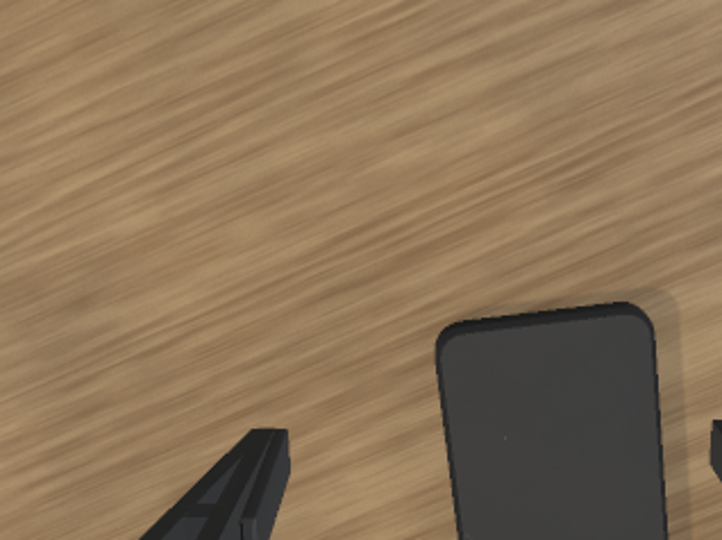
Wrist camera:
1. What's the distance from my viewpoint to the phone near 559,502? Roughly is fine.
Roughly 25 cm from the viewpoint.
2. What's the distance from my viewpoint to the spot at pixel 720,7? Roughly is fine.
Roughly 21 cm from the viewpoint.
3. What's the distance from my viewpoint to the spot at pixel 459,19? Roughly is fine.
Roughly 22 cm from the viewpoint.
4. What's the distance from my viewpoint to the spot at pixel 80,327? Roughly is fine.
Roughly 26 cm from the viewpoint.
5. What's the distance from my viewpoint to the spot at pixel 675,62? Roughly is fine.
Roughly 21 cm from the viewpoint.
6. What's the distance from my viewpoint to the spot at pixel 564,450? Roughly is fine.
Roughly 25 cm from the viewpoint.
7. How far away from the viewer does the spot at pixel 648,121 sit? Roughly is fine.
Close to 22 cm.
